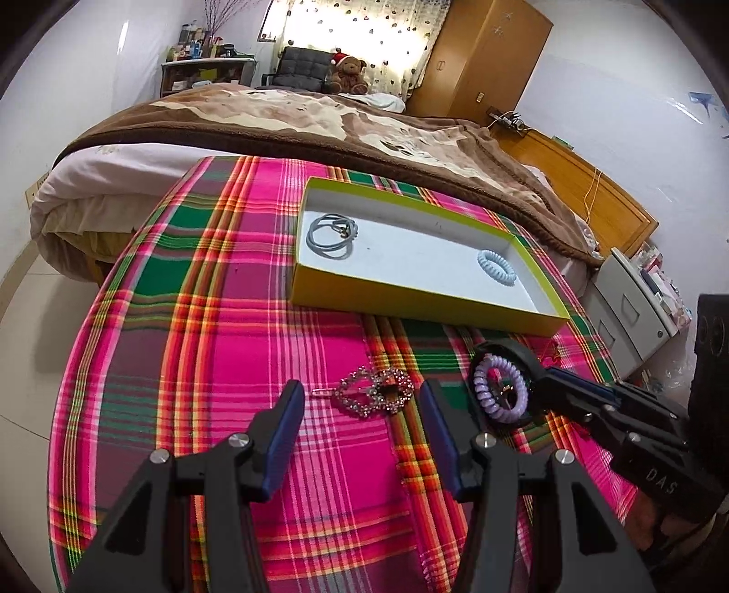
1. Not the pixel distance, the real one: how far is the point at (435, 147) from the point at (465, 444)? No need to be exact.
It comes to 135 centimetres.
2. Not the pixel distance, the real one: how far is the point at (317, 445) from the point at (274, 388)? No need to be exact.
It comes to 4 centimetres.
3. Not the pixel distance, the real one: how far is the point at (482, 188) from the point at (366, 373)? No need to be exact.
It comes to 61 centimetres.
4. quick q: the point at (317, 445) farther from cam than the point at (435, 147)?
no
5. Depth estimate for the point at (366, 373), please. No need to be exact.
15 centimetres from the camera.
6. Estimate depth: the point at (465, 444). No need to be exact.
It's about 8 centimetres away.
